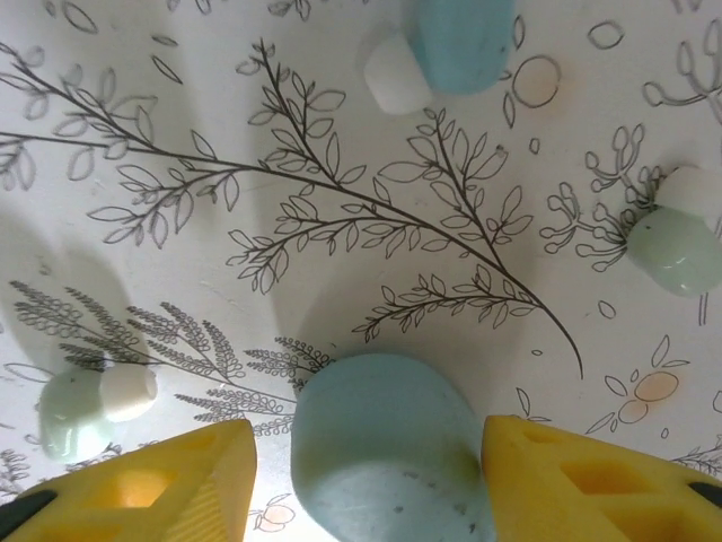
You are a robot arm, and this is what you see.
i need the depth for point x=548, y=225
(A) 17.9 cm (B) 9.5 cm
B
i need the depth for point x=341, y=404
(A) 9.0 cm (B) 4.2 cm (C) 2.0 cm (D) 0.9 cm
A
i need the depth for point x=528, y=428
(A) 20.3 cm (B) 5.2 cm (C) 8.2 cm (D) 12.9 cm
C
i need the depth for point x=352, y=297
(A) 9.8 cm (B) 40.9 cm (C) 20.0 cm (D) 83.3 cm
A
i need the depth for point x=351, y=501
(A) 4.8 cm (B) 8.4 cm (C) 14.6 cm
B
